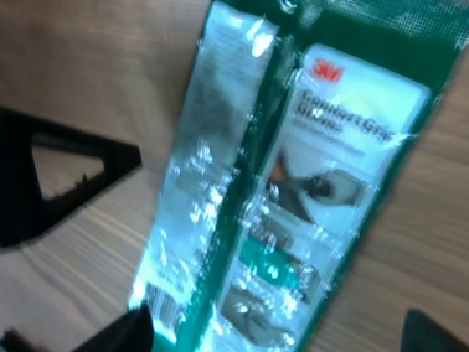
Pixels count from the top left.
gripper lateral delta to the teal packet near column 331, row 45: 3 centimetres to the right
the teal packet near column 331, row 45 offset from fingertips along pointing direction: 14 centimetres
